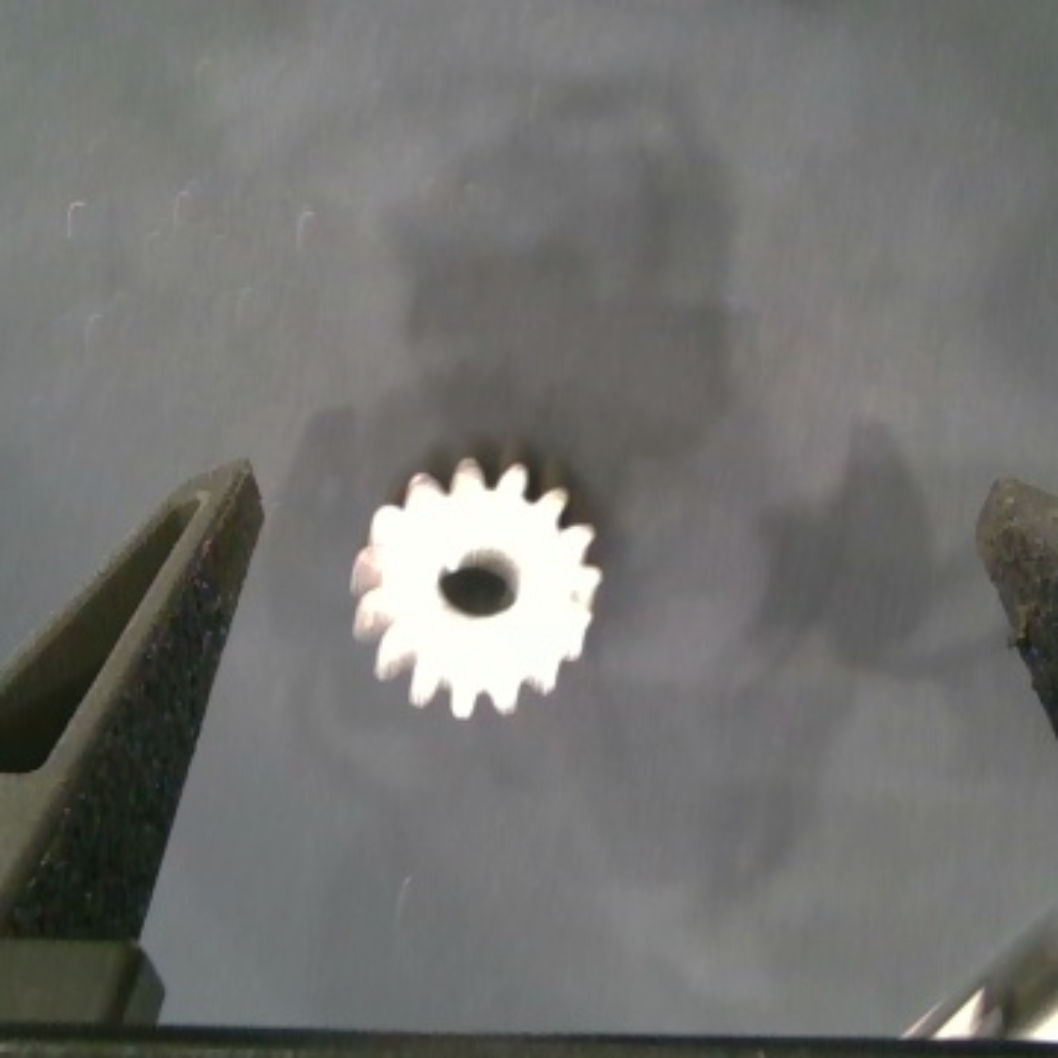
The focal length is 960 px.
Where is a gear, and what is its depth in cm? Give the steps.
Location: (471, 574)
Endpoints: (360, 553), (589, 619)
Size in the image = √((589 − 360)² + (619 − 553)²) = 238 px
Actual size ≈ 4.0 cm
Depth = focal length × actual size / size in the image = 960 × 4.0 / 238 = 16.1 cm
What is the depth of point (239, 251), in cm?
16.7
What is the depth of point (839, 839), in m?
0.209
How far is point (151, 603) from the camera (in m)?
0.097
